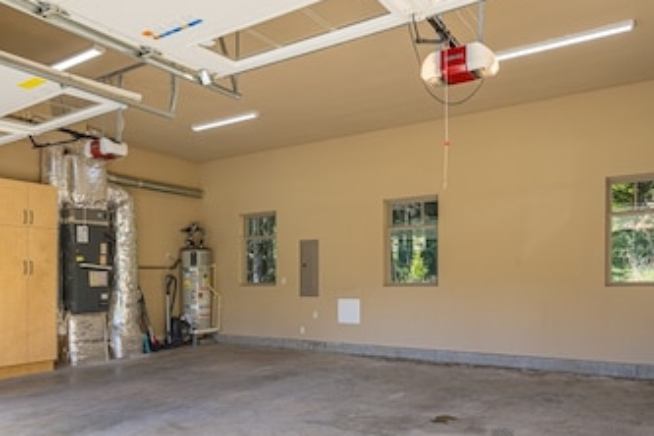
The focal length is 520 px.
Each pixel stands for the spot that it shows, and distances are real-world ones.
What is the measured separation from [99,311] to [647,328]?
7.21 meters

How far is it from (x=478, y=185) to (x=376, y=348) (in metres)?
2.89

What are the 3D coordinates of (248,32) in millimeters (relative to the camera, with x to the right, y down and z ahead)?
(-673, -1518, 4573)

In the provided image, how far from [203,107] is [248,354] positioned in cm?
385

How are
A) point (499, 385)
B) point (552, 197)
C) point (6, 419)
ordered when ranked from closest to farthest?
point (6, 419) → point (499, 385) → point (552, 197)

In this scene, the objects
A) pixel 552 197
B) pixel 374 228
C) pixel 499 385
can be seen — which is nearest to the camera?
pixel 499 385

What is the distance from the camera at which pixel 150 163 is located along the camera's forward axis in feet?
29.9

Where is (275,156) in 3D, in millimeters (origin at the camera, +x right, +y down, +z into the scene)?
(-933, -1033, 9420)

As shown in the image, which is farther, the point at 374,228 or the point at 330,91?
the point at 374,228

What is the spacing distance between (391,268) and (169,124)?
3.94 meters

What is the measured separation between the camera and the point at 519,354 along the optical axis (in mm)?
6899

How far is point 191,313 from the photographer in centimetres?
921

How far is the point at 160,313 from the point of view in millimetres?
9007

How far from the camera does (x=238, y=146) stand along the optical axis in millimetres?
9103

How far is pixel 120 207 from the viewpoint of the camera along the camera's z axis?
7.99m

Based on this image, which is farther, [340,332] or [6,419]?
[340,332]

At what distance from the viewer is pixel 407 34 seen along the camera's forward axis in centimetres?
508

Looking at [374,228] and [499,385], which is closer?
[499,385]

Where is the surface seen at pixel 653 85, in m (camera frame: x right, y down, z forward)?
(3.82, -1.50, 6.49)

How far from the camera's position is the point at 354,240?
27.7ft

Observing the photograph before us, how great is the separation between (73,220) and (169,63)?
13.7 feet

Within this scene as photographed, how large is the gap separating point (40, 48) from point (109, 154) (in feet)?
5.34

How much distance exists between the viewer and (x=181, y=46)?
3.33 m
